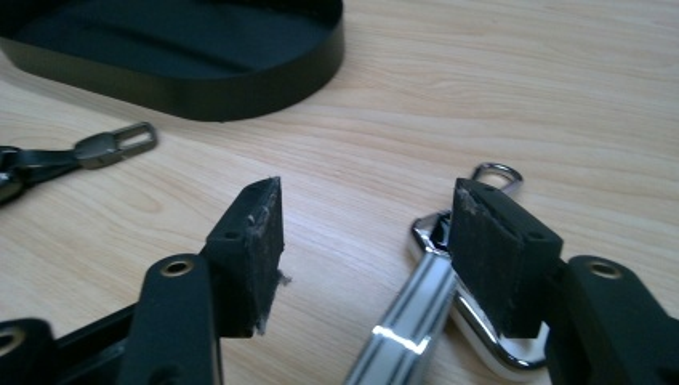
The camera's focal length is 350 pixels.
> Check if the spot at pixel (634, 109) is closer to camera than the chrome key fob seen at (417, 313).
No.
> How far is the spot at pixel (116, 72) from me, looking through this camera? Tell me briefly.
Its depth is about 21.0 cm.
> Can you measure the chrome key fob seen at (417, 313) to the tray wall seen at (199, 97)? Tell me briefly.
Roughly 16.6 cm.
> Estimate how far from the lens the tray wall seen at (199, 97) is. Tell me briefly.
Approximately 20.0 cm.
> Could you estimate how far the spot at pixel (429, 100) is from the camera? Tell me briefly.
Estimated at 21.7 cm.
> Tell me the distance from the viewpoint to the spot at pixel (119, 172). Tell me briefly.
Estimated at 19.1 cm.
